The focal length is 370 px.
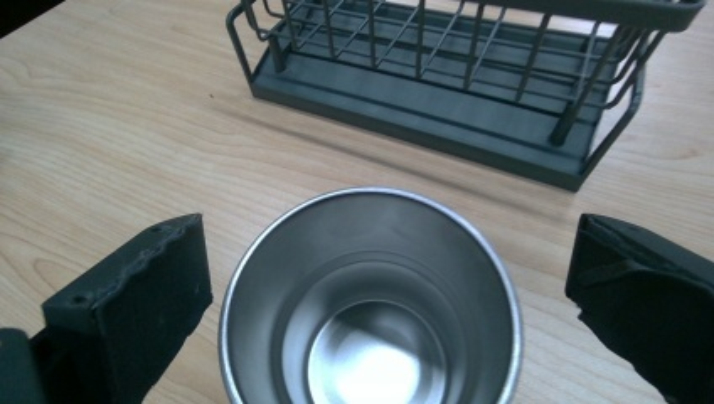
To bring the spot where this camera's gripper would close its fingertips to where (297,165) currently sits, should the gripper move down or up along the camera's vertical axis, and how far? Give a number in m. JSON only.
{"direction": "up", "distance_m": 0.030}

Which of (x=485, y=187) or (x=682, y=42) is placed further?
(x=682, y=42)

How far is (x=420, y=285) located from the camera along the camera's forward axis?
0.142m

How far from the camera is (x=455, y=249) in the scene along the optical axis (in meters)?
0.116

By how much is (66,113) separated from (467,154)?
31.0 centimetres

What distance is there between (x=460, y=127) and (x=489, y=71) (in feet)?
0.145

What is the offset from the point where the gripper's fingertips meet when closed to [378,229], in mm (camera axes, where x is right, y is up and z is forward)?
(-1, -3, 18)

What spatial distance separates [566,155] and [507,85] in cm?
5.7

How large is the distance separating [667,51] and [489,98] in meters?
0.163

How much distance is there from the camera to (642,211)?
197 mm

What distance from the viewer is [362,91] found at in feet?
0.808

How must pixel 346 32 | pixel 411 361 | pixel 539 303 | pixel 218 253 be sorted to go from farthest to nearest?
pixel 346 32 > pixel 218 253 > pixel 539 303 > pixel 411 361

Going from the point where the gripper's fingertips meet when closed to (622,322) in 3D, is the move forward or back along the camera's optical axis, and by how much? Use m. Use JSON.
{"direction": "back", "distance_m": 0.042}

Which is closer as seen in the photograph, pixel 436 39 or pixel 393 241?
pixel 393 241

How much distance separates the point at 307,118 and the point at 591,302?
21.8 cm

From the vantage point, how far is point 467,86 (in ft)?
0.723

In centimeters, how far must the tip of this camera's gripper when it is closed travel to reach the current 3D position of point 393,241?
2.3

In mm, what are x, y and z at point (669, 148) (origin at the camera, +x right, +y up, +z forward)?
(189, 32, 219)

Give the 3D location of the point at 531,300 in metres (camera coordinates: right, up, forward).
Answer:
(0.084, -0.048, 0.176)

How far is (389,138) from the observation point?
24.3 cm

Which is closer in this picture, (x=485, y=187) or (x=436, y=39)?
(x=485, y=187)

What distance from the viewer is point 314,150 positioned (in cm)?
24.3

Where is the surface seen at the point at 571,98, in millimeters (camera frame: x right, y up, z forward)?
(111, 53, 188)

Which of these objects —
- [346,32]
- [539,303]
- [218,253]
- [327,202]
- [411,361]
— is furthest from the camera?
[346,32]

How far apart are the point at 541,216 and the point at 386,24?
7.02 inches

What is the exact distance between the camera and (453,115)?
226mm

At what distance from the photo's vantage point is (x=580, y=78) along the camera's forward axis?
0.646 ft
